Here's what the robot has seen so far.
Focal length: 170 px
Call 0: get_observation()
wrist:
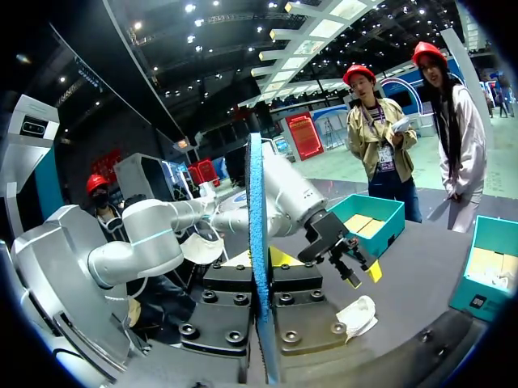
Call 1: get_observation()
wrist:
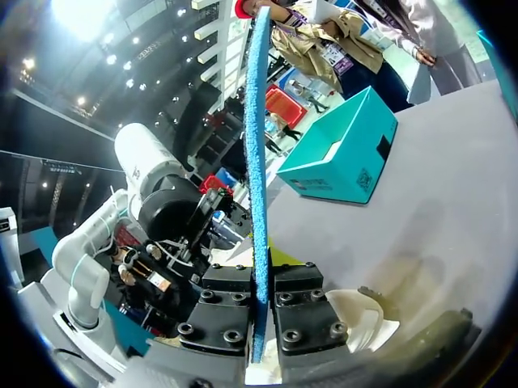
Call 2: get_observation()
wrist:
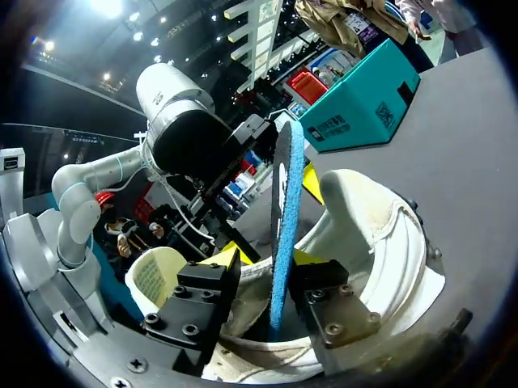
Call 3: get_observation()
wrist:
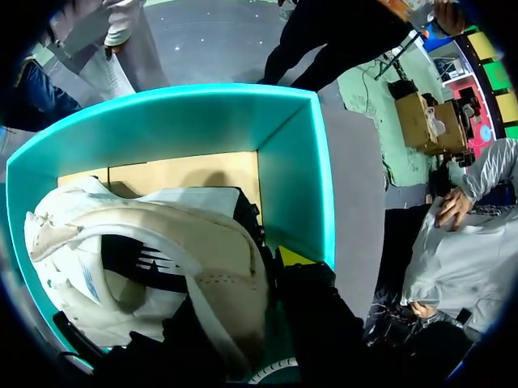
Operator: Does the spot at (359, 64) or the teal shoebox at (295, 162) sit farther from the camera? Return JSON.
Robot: {"answer": "spot at (359, 64)"}
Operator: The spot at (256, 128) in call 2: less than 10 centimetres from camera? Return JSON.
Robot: {"answer": false}
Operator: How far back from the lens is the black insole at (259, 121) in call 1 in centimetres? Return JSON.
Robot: {"answer_cm": 6.7}
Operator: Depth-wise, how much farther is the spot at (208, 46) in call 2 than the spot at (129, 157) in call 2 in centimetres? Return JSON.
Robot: {"answer_cm": 403.6}
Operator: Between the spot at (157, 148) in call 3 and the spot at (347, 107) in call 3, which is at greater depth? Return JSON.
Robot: {"answer": "spot at (347, 107) in call 3"}
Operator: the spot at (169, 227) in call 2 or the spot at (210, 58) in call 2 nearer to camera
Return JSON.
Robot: {"answer": "spot at (169, 227) in call 2"}
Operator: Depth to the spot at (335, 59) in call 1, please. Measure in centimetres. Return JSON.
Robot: {"answer_cm": 65.0}
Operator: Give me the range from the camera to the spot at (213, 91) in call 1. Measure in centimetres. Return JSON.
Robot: {"answer_cm": 649.6}
